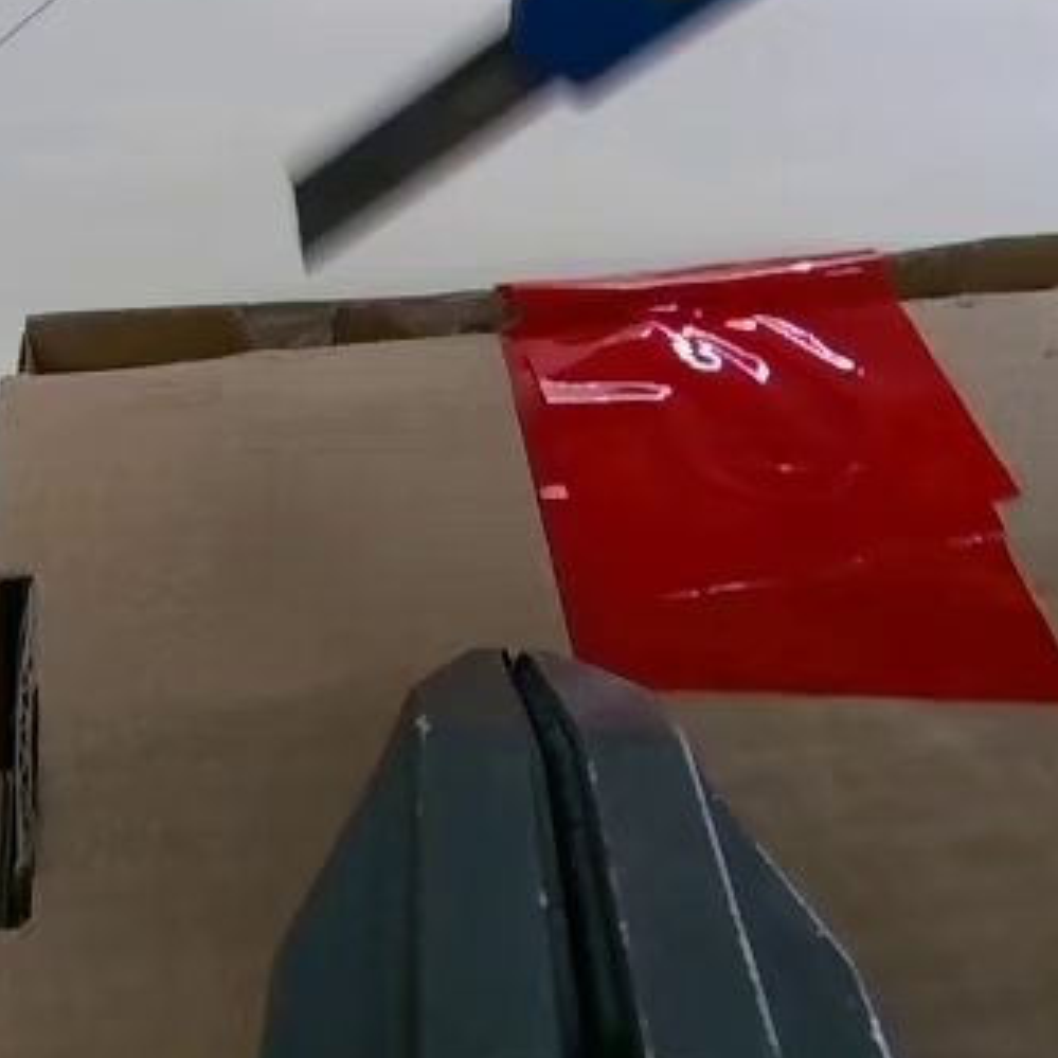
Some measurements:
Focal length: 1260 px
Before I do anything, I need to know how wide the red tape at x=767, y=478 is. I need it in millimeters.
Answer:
46 mm
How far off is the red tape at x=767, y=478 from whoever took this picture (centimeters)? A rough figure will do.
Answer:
12 cm
